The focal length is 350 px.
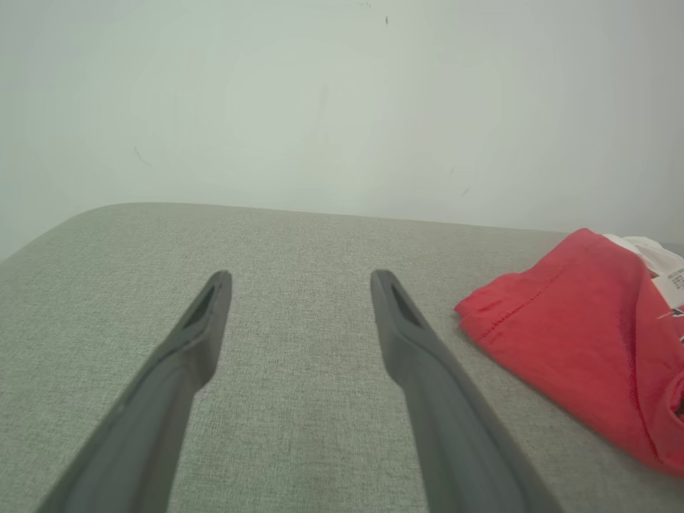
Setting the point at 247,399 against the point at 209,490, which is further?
the point at 247,399

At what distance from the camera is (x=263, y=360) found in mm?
231

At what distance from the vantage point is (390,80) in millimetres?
562

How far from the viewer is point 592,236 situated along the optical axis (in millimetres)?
283

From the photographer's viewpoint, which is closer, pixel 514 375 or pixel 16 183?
pixel 514 375

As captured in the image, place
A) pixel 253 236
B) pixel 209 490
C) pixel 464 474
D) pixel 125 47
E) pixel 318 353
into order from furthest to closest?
pixel 125 47 > pixel 253 236 > pixel 318 353 > pixel 209 490 > pixel 464 474

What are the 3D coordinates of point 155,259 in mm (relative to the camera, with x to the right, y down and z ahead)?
(-184, 3, 322)

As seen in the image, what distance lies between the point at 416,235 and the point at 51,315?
0.38m

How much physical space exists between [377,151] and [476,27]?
220 millimetres

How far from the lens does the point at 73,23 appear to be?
1.600ft

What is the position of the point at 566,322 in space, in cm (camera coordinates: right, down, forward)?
(15.5, 4.6, 25.6)

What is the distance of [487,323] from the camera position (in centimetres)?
26.3

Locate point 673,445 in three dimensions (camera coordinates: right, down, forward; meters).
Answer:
(0.187, 0.106, 0.202)

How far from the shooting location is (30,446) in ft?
0.52

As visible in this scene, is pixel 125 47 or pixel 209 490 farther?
pixel 125 47

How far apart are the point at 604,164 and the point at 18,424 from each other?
0.83 m

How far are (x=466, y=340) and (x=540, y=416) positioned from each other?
2.59 inches

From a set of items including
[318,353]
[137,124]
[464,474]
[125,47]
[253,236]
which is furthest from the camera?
[137,124]

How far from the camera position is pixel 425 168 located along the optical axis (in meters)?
0.63

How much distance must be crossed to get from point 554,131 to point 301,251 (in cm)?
50.7

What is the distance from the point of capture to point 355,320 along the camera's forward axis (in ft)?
0.90

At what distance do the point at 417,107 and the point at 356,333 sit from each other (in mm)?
450

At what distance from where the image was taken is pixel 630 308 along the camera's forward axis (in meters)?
0.24
